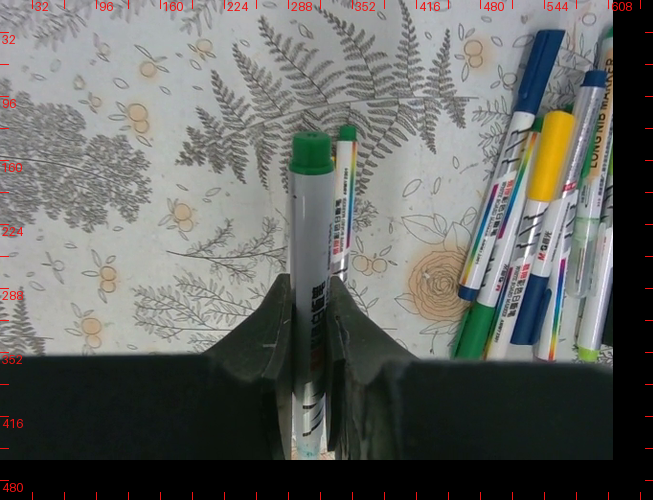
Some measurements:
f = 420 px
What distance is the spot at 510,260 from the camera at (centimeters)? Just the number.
21.3
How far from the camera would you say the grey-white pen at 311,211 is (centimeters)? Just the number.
10.3
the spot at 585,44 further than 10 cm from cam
yes
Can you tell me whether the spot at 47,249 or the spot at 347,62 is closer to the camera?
spot at 347,62
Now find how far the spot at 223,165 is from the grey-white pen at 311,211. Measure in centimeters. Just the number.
14.0
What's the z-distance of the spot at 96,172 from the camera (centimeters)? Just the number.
23.8
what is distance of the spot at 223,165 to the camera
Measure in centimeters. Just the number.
23.0
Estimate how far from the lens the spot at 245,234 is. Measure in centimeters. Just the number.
23.5
